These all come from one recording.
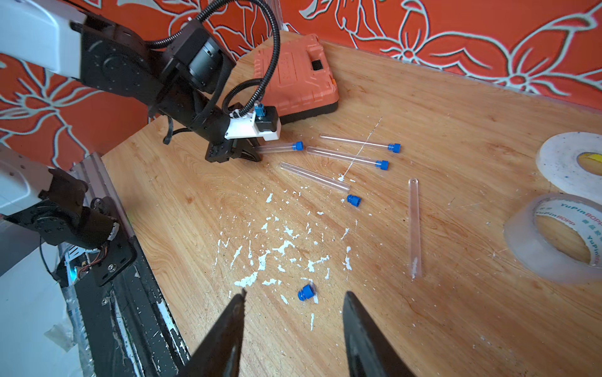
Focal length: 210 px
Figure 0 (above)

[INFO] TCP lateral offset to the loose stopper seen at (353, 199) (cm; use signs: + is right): 9.6
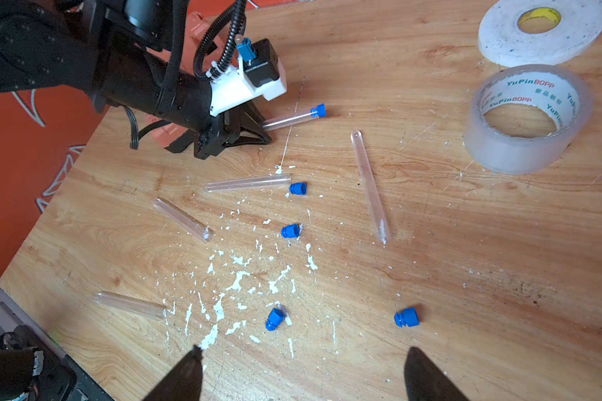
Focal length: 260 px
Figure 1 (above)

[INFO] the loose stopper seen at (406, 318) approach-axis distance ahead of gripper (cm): 12.1
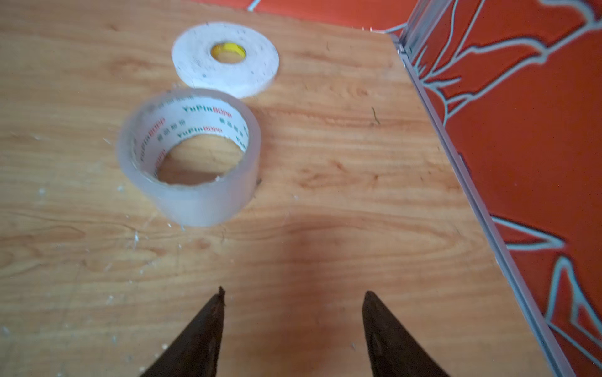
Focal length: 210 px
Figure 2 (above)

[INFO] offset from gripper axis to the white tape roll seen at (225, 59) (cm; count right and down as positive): (-8.9, -10.0)
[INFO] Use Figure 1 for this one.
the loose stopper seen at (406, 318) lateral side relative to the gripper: right
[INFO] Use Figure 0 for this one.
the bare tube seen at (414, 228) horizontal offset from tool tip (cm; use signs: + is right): 18.0
